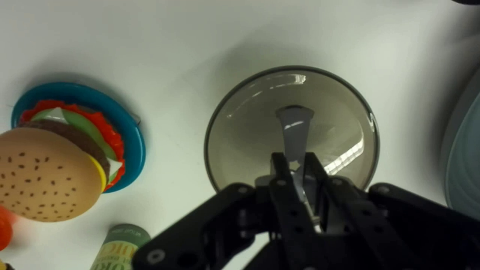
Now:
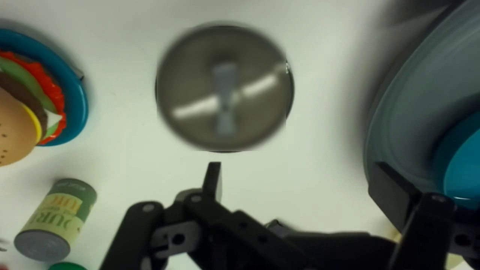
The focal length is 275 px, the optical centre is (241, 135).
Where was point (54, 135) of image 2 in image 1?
[112, 182]
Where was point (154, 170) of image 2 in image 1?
hidden
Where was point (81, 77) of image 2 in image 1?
[139, 122]
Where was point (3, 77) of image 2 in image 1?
[70, 131]
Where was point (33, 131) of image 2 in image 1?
[99, 181]
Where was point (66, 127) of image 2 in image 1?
[125, 173]
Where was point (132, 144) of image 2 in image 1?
[187, 184]
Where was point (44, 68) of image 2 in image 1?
[105, 116]
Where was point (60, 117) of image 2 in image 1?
[120, 164]
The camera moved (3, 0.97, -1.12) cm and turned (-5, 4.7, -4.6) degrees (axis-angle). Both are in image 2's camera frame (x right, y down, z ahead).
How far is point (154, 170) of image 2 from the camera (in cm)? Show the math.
Same point in image 1: hidden, so can't triangulate
Depth ≈ 27.8 cm
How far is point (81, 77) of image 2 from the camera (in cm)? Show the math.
Same point in image 1: (139, 122)
Lens distortion: small
With the camera's turn undone = (139, 122) rotated by (5, -4.7, 4.6) degrees = (114, 87)
Shift in x = 114 - 81 = 33 px
Pixels from centre = 114 - 241 = -127 px
Depth = (focal length · move right - pixels from centre · move ahead) / shift = (275 · 3 - (-127) · (-1.12)) / 33 = (825 - 142.24) / 33 = 682.76 / 33 = 20.7 cm
